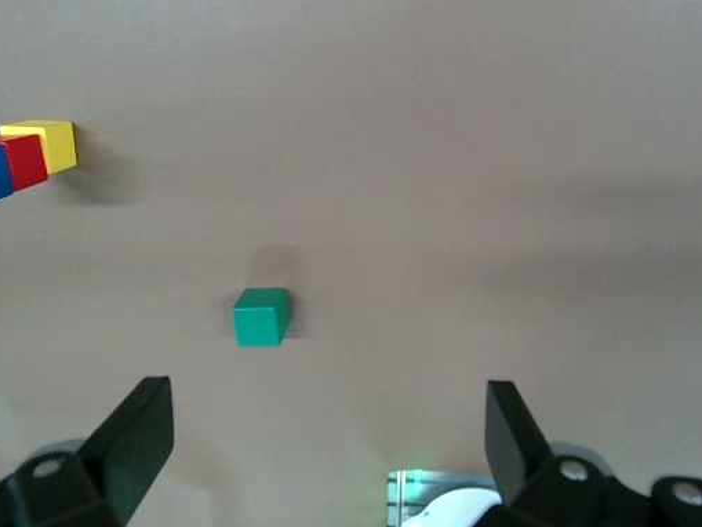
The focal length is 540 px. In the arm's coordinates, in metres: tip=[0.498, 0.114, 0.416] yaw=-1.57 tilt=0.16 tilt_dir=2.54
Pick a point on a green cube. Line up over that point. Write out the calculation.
Green cube: at (261, 313)
Going straight down, the gripper lands at: (392, 158)
Gap right in the picture ≈ -0.141 m
Gap up in the picture ≈ -0.165 m
Picture right, in the arm's axes = (cos(yaw), sin(yaw)) = (cos(-1.57), sin(-1.57)) = (0.001, -1.000)
Picture up, in the arm's axes = (-sin(yaw), cos(yaw)) = (1.000, 0.001)
Move = gap right × picture right + gap up × picture up = -0.141 × (0.001, -1.000) + (-0.165) × (1.000, 0.001) = (-0.165, 0.141) m
Goal = tip + move = (0.498, 0.114) + (-0.165, 0.141) = (0.333, 0.255) m
Length of the move = √((-0.165)² + 0.141²) = 0.217 m
Lined up to begin with (within 0.02 m)? 0.217 ≥ 0.02, so no
